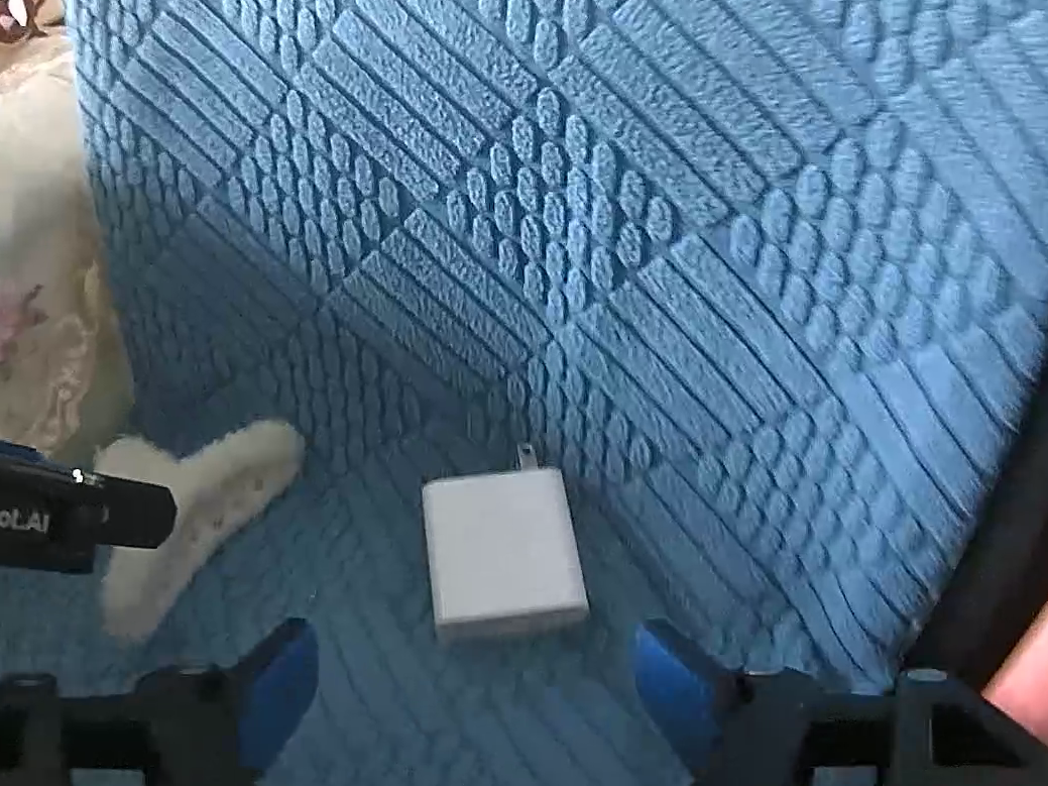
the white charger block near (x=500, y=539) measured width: 5 cm
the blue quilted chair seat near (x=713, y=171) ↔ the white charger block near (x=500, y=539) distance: 14 cm
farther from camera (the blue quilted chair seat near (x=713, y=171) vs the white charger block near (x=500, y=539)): The white charger block
